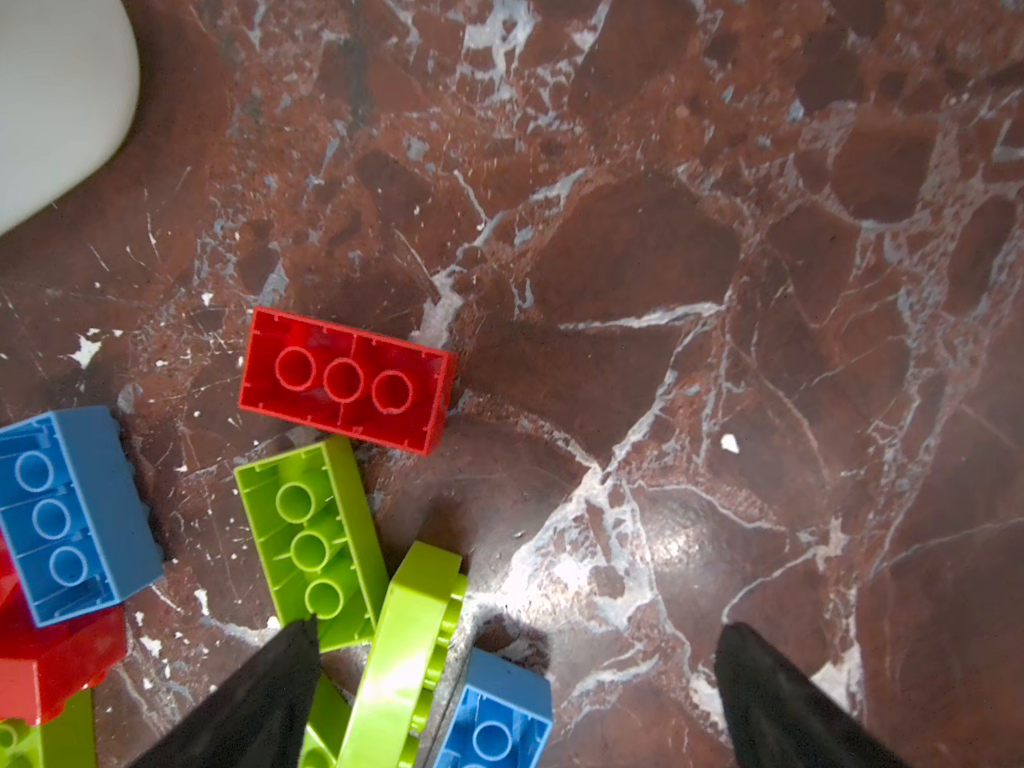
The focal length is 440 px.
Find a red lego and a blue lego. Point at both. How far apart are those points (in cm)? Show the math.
Red lego: at (348, 382), depth ≈ 14.7 cm
Blue lego: at (54, 468), depth ≈ 14.8 cm
Offset across the image ≈ 10.4 cm
Depth offset = 14.8 − 14.7 = 0.1 cm
Straight-line distance = √(offset across the image² + depth offset²) = √(10.4² + 0.1²) = 10.4 cm
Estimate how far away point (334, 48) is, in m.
0.154
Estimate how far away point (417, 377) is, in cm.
14.5
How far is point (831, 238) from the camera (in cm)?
15.2
